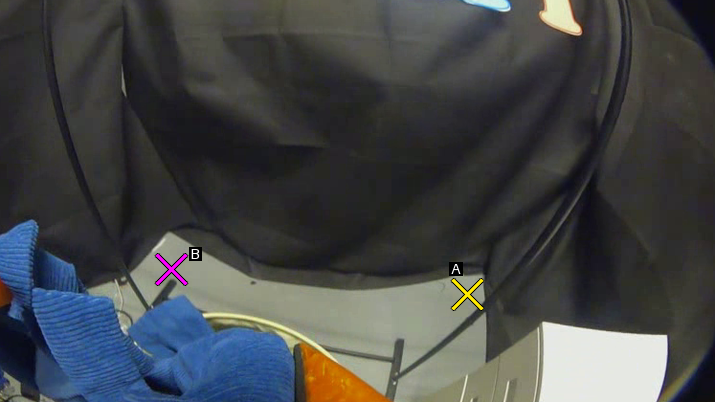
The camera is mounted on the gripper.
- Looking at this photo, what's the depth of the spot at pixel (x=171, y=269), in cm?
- Approx. 104.1 centimeters
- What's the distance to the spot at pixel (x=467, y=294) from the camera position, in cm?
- Approx. 118.3 centimeters
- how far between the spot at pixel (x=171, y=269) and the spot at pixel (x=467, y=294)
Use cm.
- Approx. 122.6 centimeters
